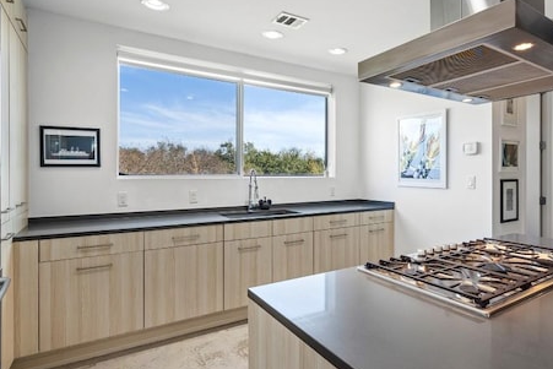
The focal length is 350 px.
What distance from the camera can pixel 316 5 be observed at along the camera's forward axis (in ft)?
8.20

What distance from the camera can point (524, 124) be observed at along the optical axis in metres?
3.04

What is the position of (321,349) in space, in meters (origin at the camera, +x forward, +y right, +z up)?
(0.86, 0.11, -0.40)

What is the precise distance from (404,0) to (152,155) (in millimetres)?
2471

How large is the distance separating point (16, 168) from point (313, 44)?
2.52m

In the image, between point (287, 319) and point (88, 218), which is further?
point (88, 218)

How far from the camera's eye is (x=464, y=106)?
3117 mm

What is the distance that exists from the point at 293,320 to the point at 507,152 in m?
2.90

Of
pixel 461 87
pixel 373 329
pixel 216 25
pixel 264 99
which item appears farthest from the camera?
pixel 264 99

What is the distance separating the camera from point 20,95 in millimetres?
2467

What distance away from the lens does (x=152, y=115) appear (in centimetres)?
334

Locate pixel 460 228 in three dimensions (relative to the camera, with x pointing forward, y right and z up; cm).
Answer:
(320, 173, -41)

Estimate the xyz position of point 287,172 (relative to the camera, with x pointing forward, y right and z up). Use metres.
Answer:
(4.03, 0.14, 0.15)

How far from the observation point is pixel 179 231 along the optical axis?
2784 mm

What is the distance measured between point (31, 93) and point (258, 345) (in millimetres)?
2647

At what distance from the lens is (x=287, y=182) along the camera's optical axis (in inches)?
155

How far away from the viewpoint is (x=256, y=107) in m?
3.84

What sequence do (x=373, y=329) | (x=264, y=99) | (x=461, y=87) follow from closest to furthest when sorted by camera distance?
(x=373, y=329)
(x=461, y=87)
(x=264, y=99)

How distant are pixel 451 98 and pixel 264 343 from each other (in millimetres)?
1468

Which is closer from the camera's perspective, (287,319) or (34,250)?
(287,319)

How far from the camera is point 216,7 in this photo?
260 cm

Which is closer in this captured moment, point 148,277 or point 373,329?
point 373,329

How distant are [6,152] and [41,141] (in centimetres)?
75
